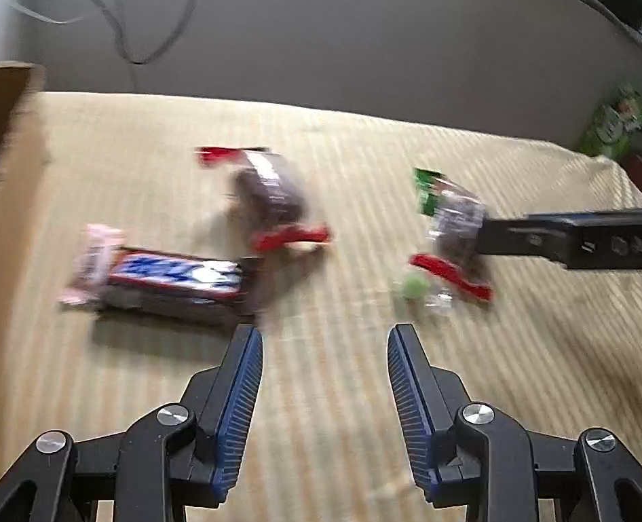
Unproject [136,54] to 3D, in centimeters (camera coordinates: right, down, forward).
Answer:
(-28.4, -30.9, 53.6)

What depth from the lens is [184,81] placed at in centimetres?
59.5

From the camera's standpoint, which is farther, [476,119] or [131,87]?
[476,119]

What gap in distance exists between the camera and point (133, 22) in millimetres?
496

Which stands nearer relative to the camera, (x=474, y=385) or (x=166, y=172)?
(x=474, y=385)

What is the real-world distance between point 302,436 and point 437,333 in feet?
0.30

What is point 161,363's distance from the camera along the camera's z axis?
0.533 feet

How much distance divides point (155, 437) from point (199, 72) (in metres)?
0.63

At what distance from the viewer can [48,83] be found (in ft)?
1.74

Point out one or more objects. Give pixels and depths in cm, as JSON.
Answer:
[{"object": "blue-labelled chocolate bar", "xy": [178, 279], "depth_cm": 17.1}]

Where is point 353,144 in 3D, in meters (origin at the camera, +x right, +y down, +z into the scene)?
(0.025, -0.088, 0.311)

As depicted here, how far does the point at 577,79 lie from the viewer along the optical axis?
71.2cm

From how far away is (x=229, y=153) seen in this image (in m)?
0.22

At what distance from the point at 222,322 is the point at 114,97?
0.719ft

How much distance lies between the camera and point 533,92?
726mm

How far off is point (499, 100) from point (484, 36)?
6.06 inches

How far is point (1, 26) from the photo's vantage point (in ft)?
1.17

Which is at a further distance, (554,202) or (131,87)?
(131,87)
